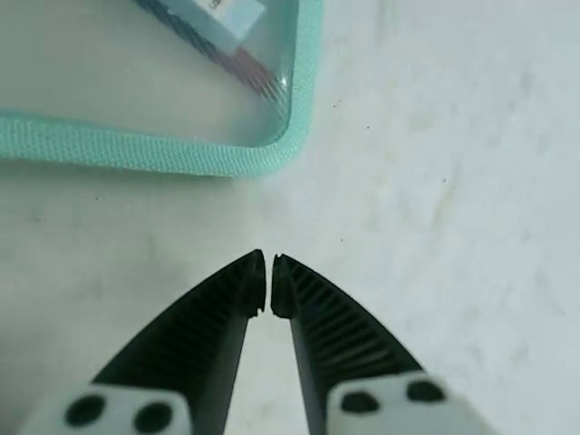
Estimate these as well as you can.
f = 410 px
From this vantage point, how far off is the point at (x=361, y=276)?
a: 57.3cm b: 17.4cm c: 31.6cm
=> b
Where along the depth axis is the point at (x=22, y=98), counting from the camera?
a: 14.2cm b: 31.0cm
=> a
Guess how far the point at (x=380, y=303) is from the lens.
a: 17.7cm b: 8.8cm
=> a
